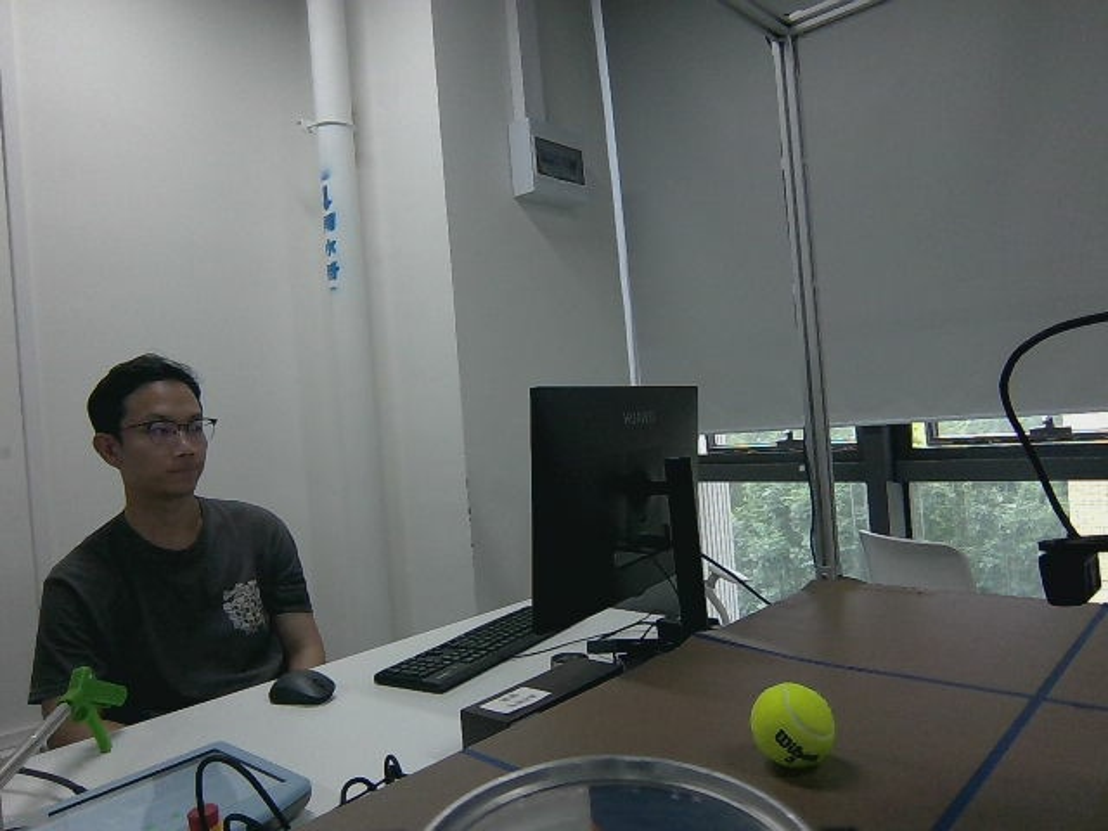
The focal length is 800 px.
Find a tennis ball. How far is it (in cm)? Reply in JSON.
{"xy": [793, 727], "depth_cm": 65.2}
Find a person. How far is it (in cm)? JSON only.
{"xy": [167, 589], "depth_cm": 145.3}
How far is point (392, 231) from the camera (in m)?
2.623
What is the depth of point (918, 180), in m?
2.462
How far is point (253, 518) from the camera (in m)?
1.629
